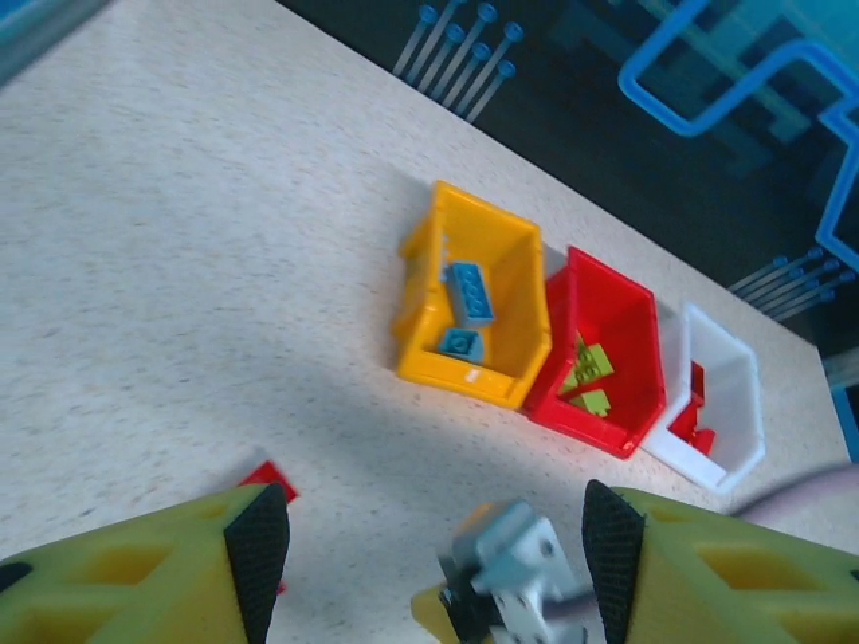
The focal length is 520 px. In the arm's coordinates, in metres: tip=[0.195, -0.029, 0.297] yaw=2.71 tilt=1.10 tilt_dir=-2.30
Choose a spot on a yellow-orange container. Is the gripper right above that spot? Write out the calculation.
Yellow-orange container: pixel (463, 228)
Spot straight below the gripper: (193, 595)
Error right in the picture ≈ 0.168 m
Error up in the picture ≈ 0.324 m
Picture right, in the arm's axes = (cos(yaw), sin(yaw)) = (cos(2.71), sin(2.71)) = (-0.908, 0.418)
Picture up, in the arm's axes = (-sin(yaw), cos(yaw)) = (-0.418, -0.908)
Move = error right · picture right + error up · picture up = 0.168 · (-0.908, 0.418) + 0.324 · (-0.418, -0.908) = (-0.288, -0.224) m
Target = tip + move = (0.195, -0.029) + (-0.288, -0.224) = (-0.093, -0.253) m
Distance to move = √((-0.288)² + (-0.224)²) = 0.365 m
Lined up (within 0.02 m)? 0.365 ≥ 0.02, so no
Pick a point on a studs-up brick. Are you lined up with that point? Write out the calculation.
Studs-up brick: pixel (466, 285)
Spot straight below the gripper: (193, 595)
Error right in the picture ≈ 0.185 m
Error up in the picture ≈ 0.278 m
Picture right, in the arm's axes = (cos(yaw), sin(yaw)) = (cos(2.71), sin(2.71)) = (-0.908, 0.418)
Picture up, in the arm's axes = (-sin(yaw), cos(yaw)) = (-0.418, -0.908)
Move = error right · picture right + error up · picture up = 0.185 · (-0.908, 0.418) + 0.278 · (-0.418, -0.908) = (-0.284, -0.175) m
Target = tip + move = (0.195, -0.029) + (-0.284, -0.175) = (-0.089, -0.204) m
Distance to move = √((-0.284)² + (-0.175)²) = 0.334 m
Lined up (within 0.02 m)? 0.334 ≥ 0.02, so no
